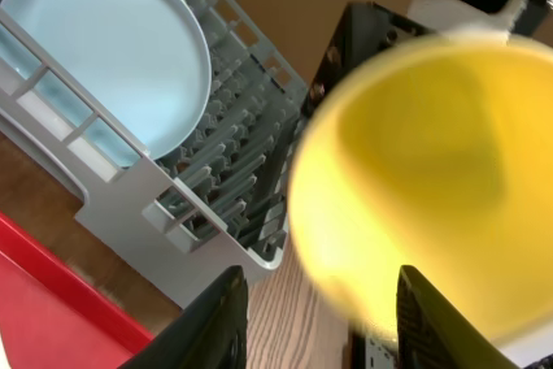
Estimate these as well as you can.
Question: Can you tell me how I should move the hand, sideways, vertically and forward or back, to get to the red tray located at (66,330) (mm)? Answer in a sentence.
Answer: In the tool frame, the red tray is offset from the fingertips by 197 millimetres to the left, 201 millimetres down and 149 millimetres forward.

